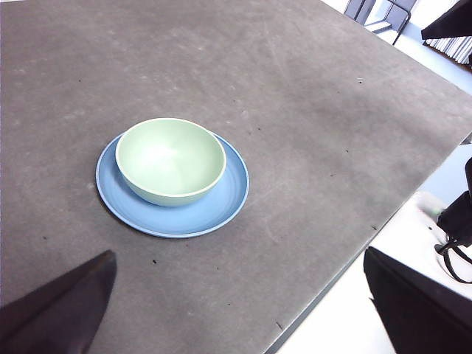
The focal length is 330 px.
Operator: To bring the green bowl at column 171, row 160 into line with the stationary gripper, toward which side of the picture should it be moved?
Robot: right
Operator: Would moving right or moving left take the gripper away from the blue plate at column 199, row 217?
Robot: right
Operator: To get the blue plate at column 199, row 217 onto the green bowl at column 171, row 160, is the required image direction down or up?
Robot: up
